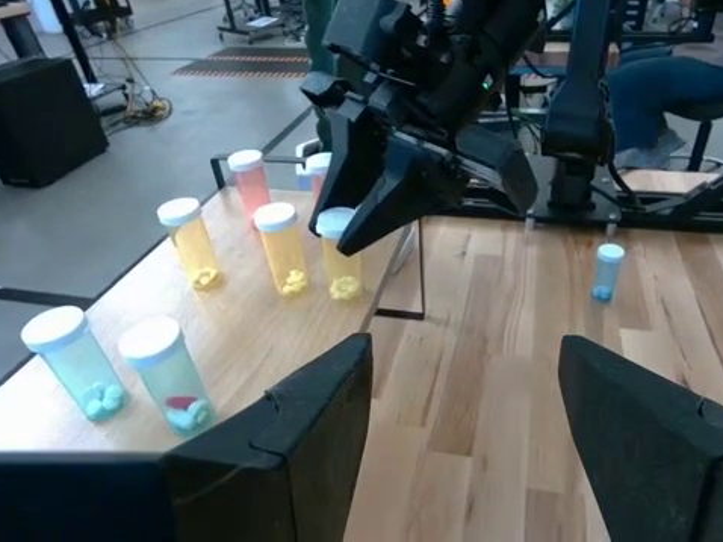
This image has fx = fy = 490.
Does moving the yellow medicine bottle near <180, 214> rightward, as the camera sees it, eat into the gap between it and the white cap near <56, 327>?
no
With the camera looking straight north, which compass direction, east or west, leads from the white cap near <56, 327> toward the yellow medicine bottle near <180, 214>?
east
